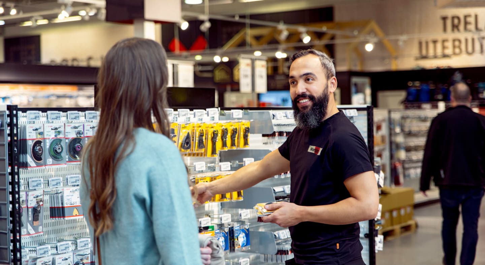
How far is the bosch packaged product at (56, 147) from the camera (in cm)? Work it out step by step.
Opposite edges: (54, 123), (55, 165)
True size ≈ 22.6 cm
Size in the image = √((55 - 54)² + (165 - 123)²) = 42 px
Focal length ≈ 550 px
Depth = focal length · true size / size in the image = 550 · 22.6 / 42 = 296.0 cm
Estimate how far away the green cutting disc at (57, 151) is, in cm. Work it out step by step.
Opposite edges: (57, 138), (57, 161)
True size ≈ 12.4 cm
Size in the image = 161 - 138 = 23 px
Depth = focal length · true size / size in the image = 550 · 12.4 / 23 = 296.5 cm
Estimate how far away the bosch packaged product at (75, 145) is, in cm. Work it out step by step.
Opposite edges: (74, 123), (75, 162)
True size ≈ 21.7 cm
Size in the image = √((75 - 74)² + (162 - 123)²) = 39 px
Depth = focal length · true size / size in the image = 550 · 21.7 / 39 = 306.0 cm
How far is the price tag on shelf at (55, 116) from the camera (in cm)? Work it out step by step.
Opposite edges: (46, 116), (61, 116)
True size ≈ 8.0 cm
Size in the image = 61 - 46 = 15 px
Depth = focal length · true size / size in the image = 550 · 8.0 / 15 = 293.3 cm
